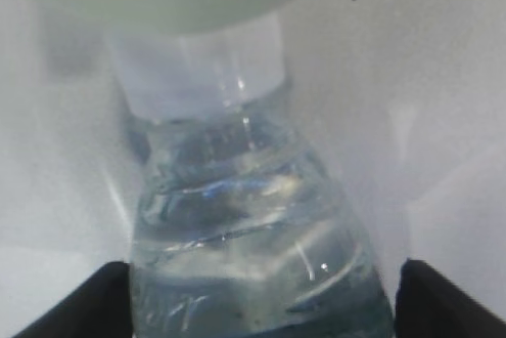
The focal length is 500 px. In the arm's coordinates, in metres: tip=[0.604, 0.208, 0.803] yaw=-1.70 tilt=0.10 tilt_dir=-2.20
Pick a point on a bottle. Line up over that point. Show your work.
Bottle: pixel (241, 227)
Spot straight below the gripper: (255, 234)
Error right in the image ≈ -0.004 m
Error up in the image ≈ 0.011 m
Image right, in the arm's axes = (cos(yaw), sin(yaw)) = (cos(-1.70), sin(-1.70)) = (-0.129, -0.992)
Image up, in the arm's axes = (-sin(yaw), cos(yaw)) = (0.992, -0.129)
Move = error right × image right + error up × image up = -0.004 × (-0.129, -0.992) + 0.011 × (0.992, -0.129) = (0.011, 0.003) m
Target = tip + move = (0.604, 0.208) + (0.011, 0.003) = (0.615, 0.211) m
Length of the move = √(0.011² + 0.003²) = 0.011 m
Lined up already (within 0.02 m)? 0.011 < 0.02, so yes
